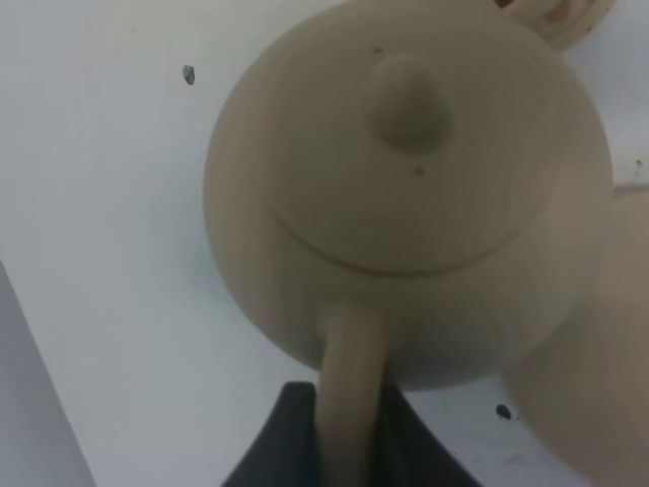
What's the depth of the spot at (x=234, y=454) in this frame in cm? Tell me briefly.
Estimated at 27.4 cm.
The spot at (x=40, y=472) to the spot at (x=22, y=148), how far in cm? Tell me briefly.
approx 17.5 cm
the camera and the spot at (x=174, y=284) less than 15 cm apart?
No
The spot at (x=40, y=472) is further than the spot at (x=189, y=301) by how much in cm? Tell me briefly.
Roughly 7.5 cm.
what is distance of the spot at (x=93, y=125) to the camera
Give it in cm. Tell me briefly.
The depth is 26.4 cm.
